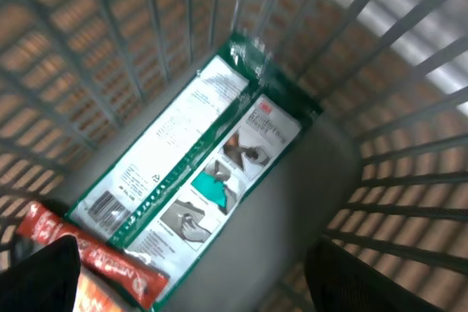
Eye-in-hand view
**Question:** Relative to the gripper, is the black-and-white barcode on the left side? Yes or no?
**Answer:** yes

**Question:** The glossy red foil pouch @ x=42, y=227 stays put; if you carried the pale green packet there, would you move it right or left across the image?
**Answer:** left

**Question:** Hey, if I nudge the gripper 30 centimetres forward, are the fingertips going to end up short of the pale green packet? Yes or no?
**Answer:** no

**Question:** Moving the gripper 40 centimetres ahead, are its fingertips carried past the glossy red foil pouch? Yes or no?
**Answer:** yes

